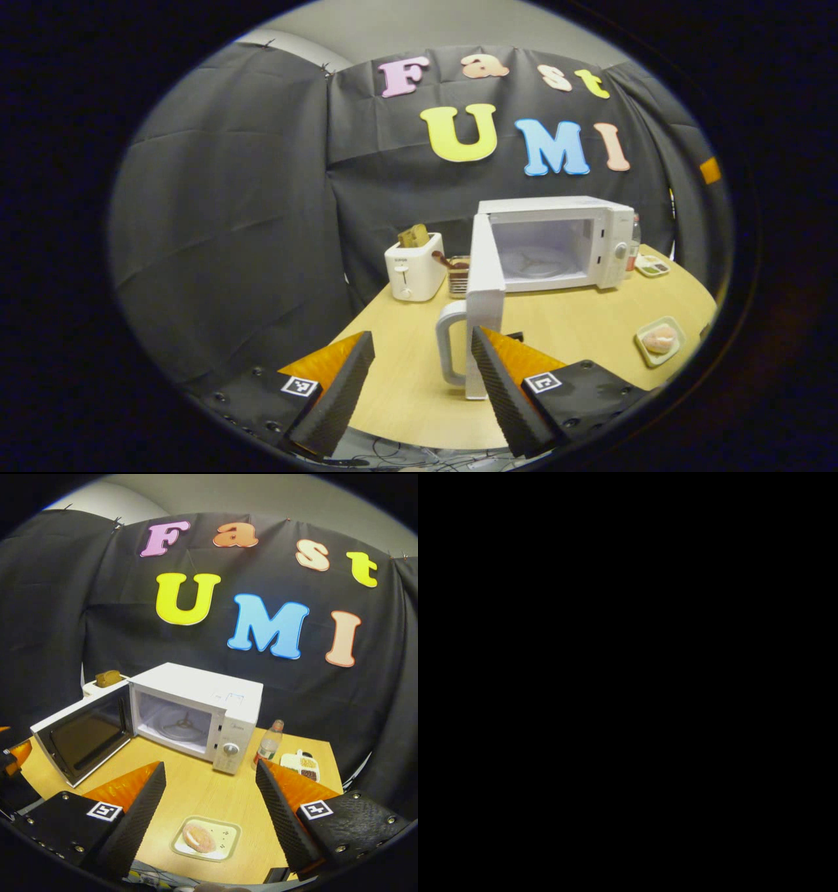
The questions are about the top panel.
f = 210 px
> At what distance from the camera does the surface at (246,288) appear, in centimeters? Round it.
57 cm.
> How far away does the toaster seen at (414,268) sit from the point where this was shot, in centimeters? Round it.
56 cm.
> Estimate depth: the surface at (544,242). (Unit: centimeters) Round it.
67 cm.
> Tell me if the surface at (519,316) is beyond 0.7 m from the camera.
No.
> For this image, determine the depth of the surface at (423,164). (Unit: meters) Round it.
0.87 m.
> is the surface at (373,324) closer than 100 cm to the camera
Yes.
